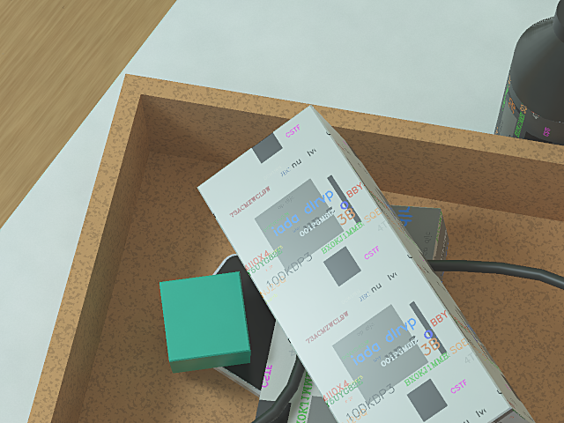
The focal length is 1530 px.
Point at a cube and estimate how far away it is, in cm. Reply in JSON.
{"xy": [205, 322], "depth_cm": 88.0}
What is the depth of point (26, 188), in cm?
171.0
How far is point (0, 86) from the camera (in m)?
1.770
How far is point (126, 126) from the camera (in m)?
0.923
